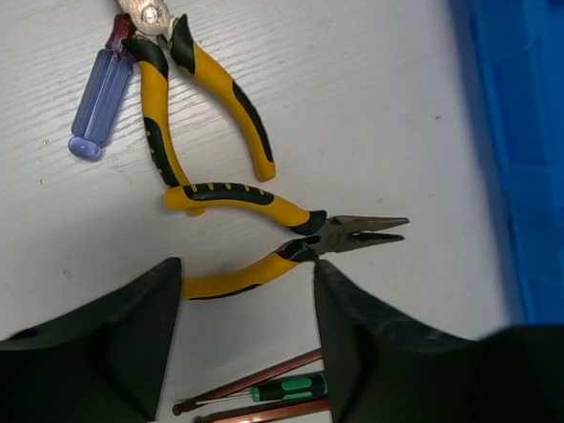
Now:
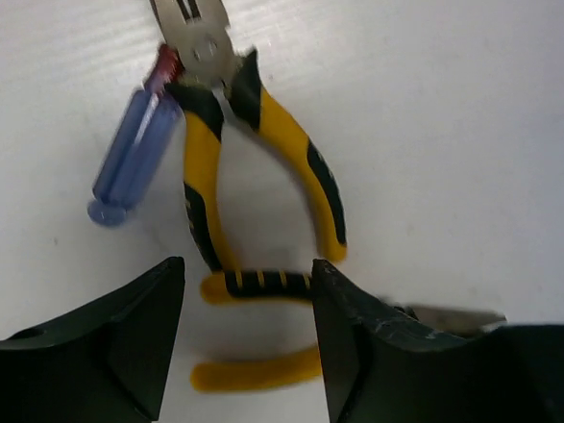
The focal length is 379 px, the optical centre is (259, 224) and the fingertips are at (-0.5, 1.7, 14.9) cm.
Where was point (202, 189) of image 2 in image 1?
[158, 119]
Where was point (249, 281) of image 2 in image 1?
[201, 188]
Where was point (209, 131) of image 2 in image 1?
[159, 73]
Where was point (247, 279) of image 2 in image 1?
[200, 187]
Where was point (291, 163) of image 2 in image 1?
[221, 98]
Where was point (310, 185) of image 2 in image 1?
[239, 113]
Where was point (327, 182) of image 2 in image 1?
[251, 111]
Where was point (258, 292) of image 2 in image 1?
[210, 195]
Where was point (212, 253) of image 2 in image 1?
[171, 173]
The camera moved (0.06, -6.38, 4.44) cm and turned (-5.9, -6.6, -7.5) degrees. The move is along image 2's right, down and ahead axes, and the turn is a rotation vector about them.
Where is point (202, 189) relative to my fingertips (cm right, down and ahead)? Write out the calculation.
Match in image 1: (158, 119)
Lens distortion: small
With the camera's turn undone = (158, 119) rotated by (5.9, 6.6, 7.5) degrees = (218, 69)
Disparity in y = 69 - 189 = -120 px
Pixels from centre = 69 - 224 = -155 px
Depth = (focal length * move down - pixels from centre * move ahead) / disparity = (379 * (-6.38) - (-155) * 4.44) / (-120) = (-2418.02 - (-688.2)) / (-120) = -1729.82 / (-120) = 14.4 cm
Right of the camera = (x - centre x) * depth / focal length = (202 - 259) * 14.4 / 379 = -2.2 cm
Down from the camera = (y - centre y) * depth / focal length = (189 - 224) * 14.4 / 379 = -1.3 cm
From the fingertips = (right, down, depth) - fingertips = (-2.2, -1.3, 14.4) - (-0.5, 1.7, 14.9) = (-1.7, -3.0, -0.5) cm
Between the fingers? no
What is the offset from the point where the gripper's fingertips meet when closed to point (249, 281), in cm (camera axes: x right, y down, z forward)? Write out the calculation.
Match in image 1: (201, 188)
Lens distortion: small
With the camera's turn undone = (201, 188) rotated by (5.9, 6.6, 7.5) degrees = (252, 144)
Disparity in y = 144 - 281 = -137 px
Pixels from centre = 144 - 224 = -80 px
Depth = (focal length * move down - pixels from centre * move ahead) / disparity = (379 * (-6.38) - (-80) * 4.44) / (-137) = (-2418.02 - (-355.2)) / (-137) = -2062.82 / (-137) = 15.1 cm
Right of the camera = (x - centre x) * depth / focal length = (249 - 259) * 15.1 / 379 = -0.4 cm
Down from the camera = (y - centre y) * depth / focal length = (281 - 224) * 15.1 / 379 = 2.3 cm
From the fingertips = (right, down, depth) - fingertips = (-0.4, 2.3, 15.1) - (-0.5, 1.7, 14.9) = (0.1, 0.6, 0.2) cm
Between the fingers? yes
